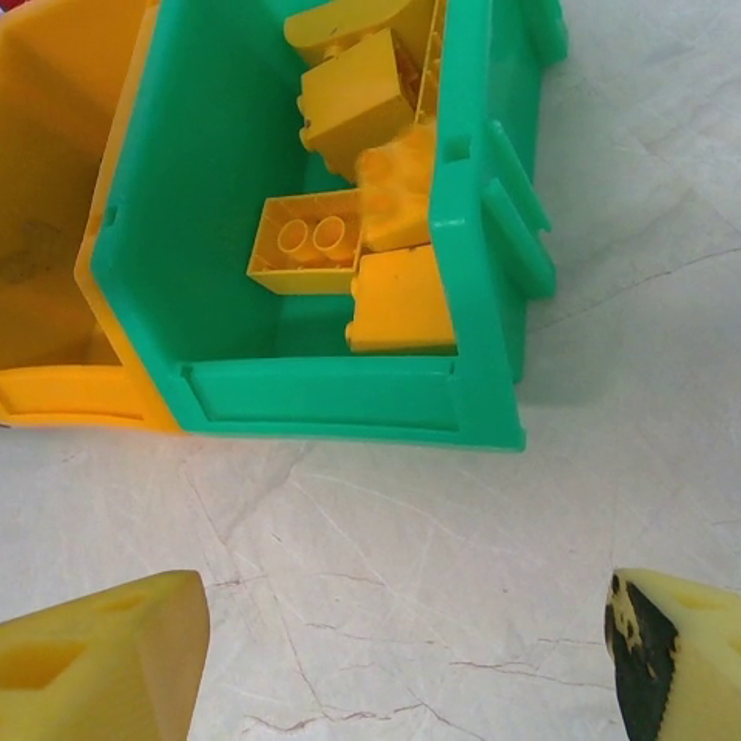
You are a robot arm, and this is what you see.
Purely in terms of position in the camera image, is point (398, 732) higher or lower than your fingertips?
In the camera image, point (398, 732) appears lower than the fingertips.
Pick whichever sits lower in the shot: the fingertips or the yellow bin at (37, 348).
In the shot, the fingertips appear lower than the yellow bin at (37, 348).
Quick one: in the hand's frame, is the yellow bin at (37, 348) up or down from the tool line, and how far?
You'd move 4.0 centimeters down.
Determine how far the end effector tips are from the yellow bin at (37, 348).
The fingertips are 25.3 centimeters from the yellow bin.
